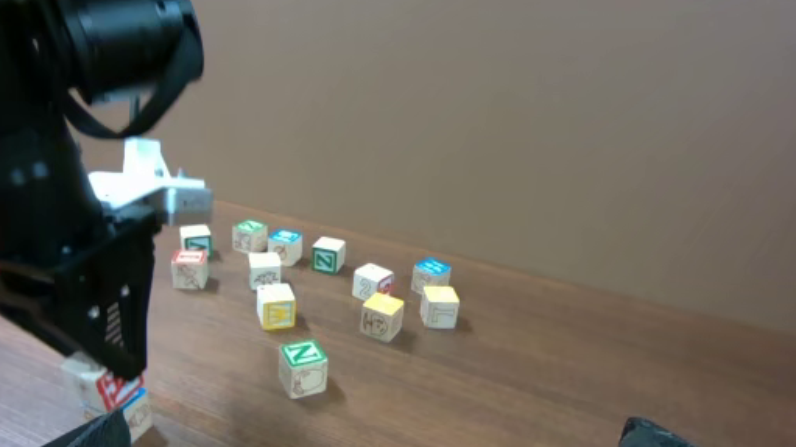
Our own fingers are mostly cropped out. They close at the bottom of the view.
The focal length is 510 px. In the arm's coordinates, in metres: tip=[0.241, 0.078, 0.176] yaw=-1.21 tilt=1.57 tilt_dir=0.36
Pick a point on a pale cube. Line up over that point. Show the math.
Pale cube: pixel (438, 306)
Spot straight below the gripper: below the picture
Error right in the picture ≈ 0.074 m
Error up in the picture ≈ 0.343 m
Picture right, in the arm's axes = (cos(yaw), sin(yaw)) = (cos(-1.21), sin(-1.21)) = (0.353, -0.936)
Picture up, in the arm's axes = (-sin(yaw), cos(yaw)) = (0.936, 0.353)
Move = error right × picture right + error up × picture up = 0.074 × (0.353, -0.936) + 0.343 × (0.936, 0.353) = (0.347, 0.052) m
Goal = tip + move = (0.241, 0.078) + (0.347, 0.052) = (0.588, 0.130) m
Length of the move = √(0.347² + 0.052²) = 0.351 m
Lined up already (within 0.02 m)? 0.351 ≥ 0.02, so no
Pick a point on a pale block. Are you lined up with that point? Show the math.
Pale block: pixel (304, 363)
Spot straight below the gripper: below the picture
Error right in the picture ≈ -0.038 m
Error up in the picture ≈ 0.233 m
Picture right, in the arm's axes = (cos(yaw), sin(yaw)) = (cos(-1.21), sin(-1.21)) = (0.353, -0.936)
Picture up, in the arm's axes = (-sin(yaw), cos(yaw)) = (0.936, 0.353)
Move = error right × picture right + error up × picture up = -0.038 × (0.353, -0.936) + 0.233 × (0.936, 0.353) = (0.205, 0.118) m
Goal = tip + move = (0.241, 0.078) + (0.205, 0.118) = (0.446, 0.196) m
Length of the move = √(0.205² + 0.118²) = 0.237 m
Lined up (within 0.02 m)? 0.237 ≥ 0.02, so no
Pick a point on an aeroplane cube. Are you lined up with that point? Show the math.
Aeroplane cube: pixel (383, 306)
Spot straight below the gripper: below the picture
Error right in the picture ≈ 0.021 m
Error up in the picture ≈ 0.327 m
Picture right, in the arm's axes = (cos(yaw), sin(yaw)) = (cos(-1.21), sin(-1.21)) = (0.353, -0.936)
Picture up, in the arm's axes = (-sin(yaw), cos(yaw)) = (0.936, 0.353)
Move = error right × picture right + error up × picture up = 0.021 × (0.353, -0.936) + 0.327 × (0.936, 0.353) = (0.313, 0.096) m
Goal = tip + move = (0.241, 0.078) + (0.313, 0.096) = (0.554, 0.174) m
Length of the move = √(0.313² + 0.096²) = 0.327 m
Lined up (within 0.02 m)? 0.327 ≥ 0.02, so no
